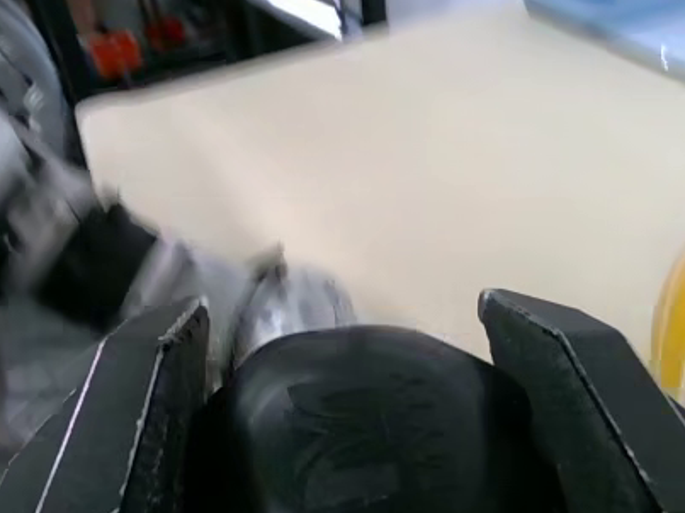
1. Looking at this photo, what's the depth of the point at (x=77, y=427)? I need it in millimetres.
I'd say 63 millimetres.
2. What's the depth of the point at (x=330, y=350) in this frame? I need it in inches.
3.3 inches.
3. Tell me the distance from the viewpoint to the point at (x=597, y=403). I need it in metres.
Approximately 0.068 metres.
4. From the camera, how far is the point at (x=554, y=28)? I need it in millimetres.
Around 749 millimetres.
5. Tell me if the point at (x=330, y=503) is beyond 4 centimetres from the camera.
yep
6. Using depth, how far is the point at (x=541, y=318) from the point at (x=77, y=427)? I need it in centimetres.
Approximately 5.5 centimetres.
